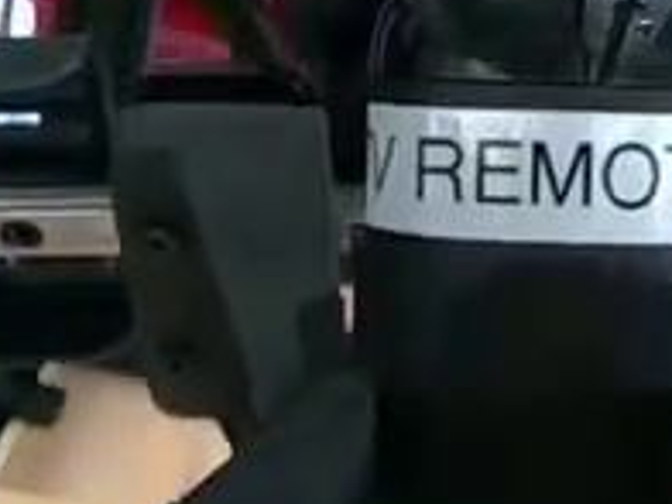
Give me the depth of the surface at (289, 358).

14.4 cm

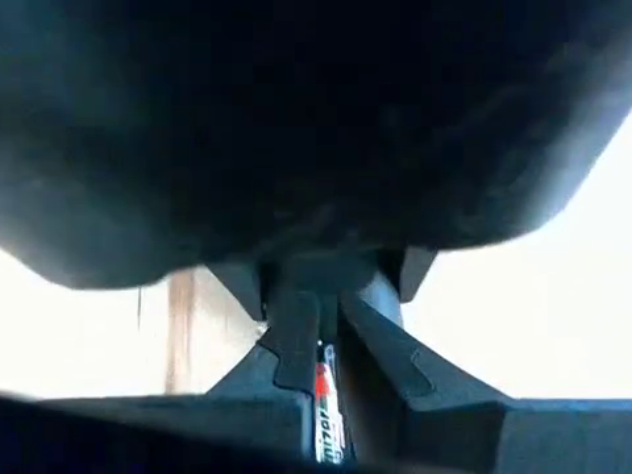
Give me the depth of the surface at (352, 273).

11.7 cm

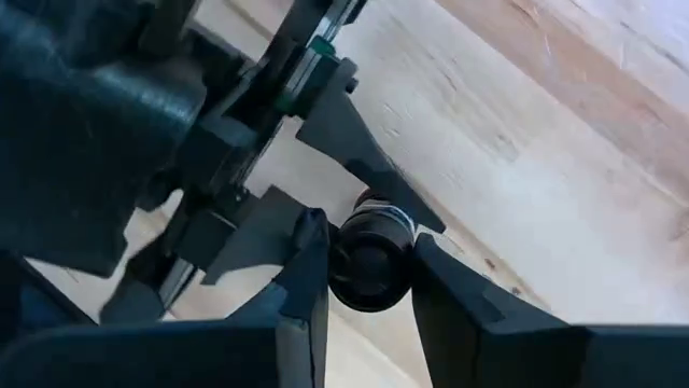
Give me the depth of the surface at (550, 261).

19.0 cm

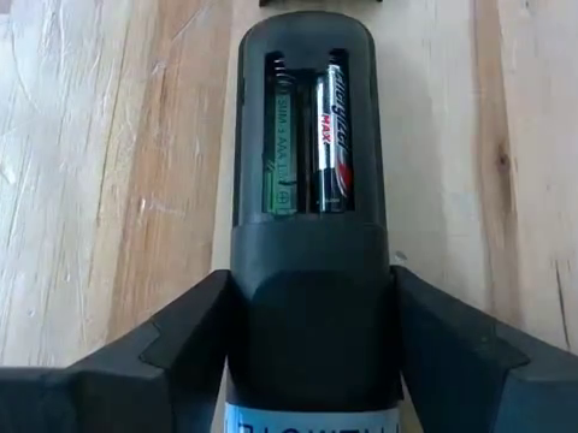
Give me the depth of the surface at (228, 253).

11.9 cm

